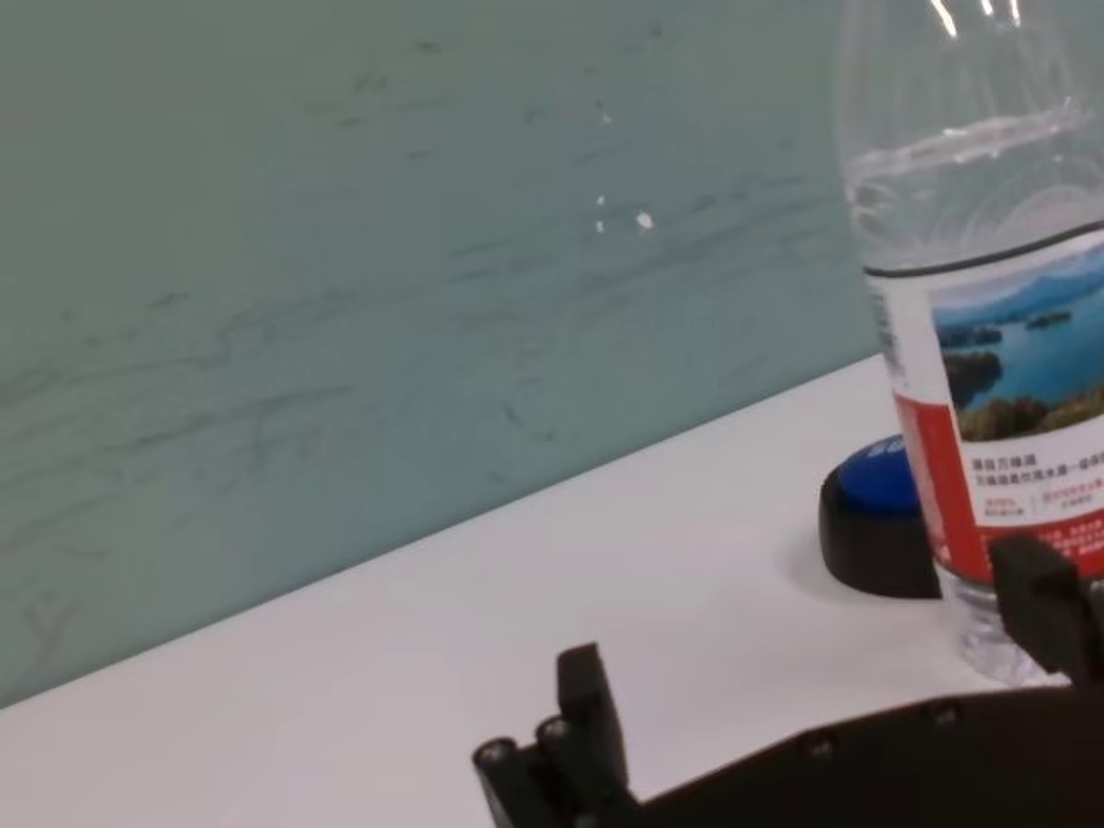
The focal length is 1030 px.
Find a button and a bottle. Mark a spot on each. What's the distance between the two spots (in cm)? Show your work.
Button: at (878, 520), depth ≈ 35.6 cm
Bottle: at (984, 344), depth ≈ 26.0 cm
Difference in the image plane ≈ 5.2 cm
Depth difference = 35.6 - 26.0 = 9.6 cm
Distance = √(difference in the image plane² + depth difference²) = √(5.2² + 9.6²) = 10.9 cm
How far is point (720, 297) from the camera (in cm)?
59.8
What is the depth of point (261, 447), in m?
0.533
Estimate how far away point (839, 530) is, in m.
0.373
